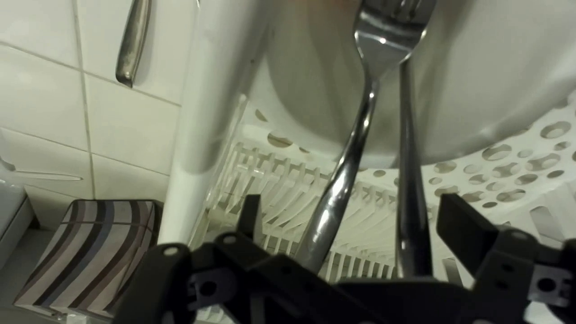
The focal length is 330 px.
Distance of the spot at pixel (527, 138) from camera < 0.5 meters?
yes

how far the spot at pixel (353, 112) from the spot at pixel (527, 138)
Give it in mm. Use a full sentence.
Measured point to point, the spot at pixel (353, 112) and the spot at pixel (527, 138) are 194 millimeters apart.

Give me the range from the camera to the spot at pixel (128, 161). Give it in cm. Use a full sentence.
The range from the camera to the spot at pixel (128, 161) is 35.6 centimeters.

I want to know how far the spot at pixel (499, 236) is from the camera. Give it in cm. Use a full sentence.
The distance between the lens and the spot at pixel (499, 236) is 11.6 centimeters.

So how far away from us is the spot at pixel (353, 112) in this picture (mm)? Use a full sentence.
Measured from the camera, the spot at pixel (353, 112) is 149 millimeters away.

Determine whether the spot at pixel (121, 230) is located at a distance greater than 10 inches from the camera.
yes

